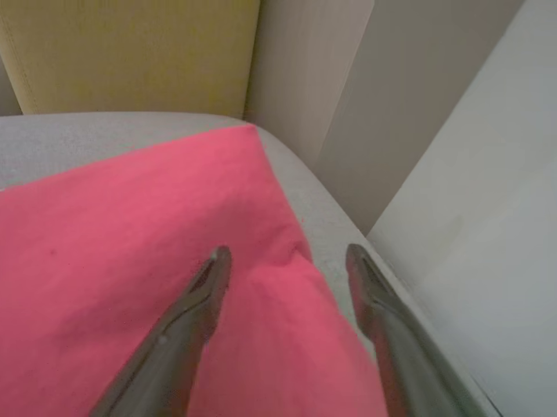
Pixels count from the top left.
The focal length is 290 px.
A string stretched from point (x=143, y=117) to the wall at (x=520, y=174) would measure 48.5cm.
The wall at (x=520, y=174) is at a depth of 38.3cm.
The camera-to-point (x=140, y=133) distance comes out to 28.3cm.
